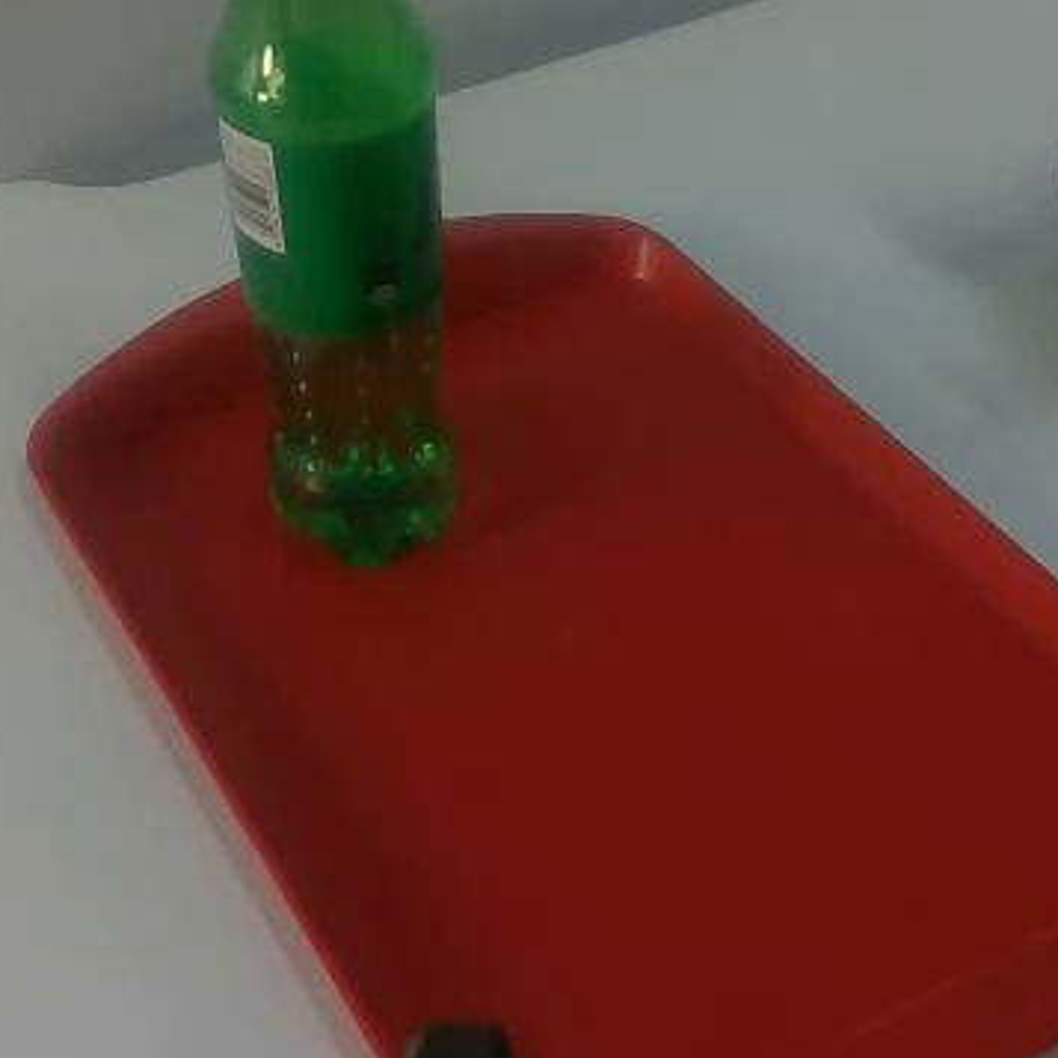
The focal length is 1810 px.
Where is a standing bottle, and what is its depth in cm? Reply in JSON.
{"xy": [342, 259], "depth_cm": 49.7}
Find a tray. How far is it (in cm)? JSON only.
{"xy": [751, 795], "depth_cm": 52.2}
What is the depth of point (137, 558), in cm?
59.6
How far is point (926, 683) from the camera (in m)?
0.552
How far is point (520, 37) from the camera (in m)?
0.842
